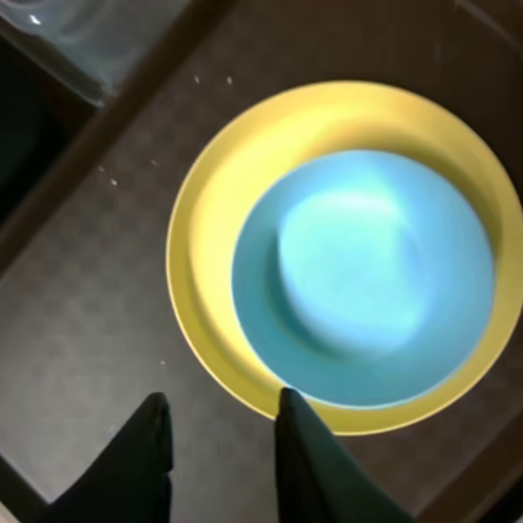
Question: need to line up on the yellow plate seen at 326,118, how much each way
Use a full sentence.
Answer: You point straight at the yellow plate seen at 326,118 after moving 6.0 cm right and 3.5 cm up.

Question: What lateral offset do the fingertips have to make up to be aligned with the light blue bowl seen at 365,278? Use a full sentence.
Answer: The left/right gap between the gripper fingers and the light blue bowl seen at 365,278 measures 8.1 cm right.

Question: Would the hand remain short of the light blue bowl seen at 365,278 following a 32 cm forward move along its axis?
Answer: no

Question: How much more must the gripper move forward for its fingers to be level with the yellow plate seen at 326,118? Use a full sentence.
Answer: Measured along the approach axis, the fingertips are short of the yellow plate seen at 326,118 by 19.2 cm.

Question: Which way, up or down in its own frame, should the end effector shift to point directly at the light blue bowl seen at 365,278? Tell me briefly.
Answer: You'd move down.

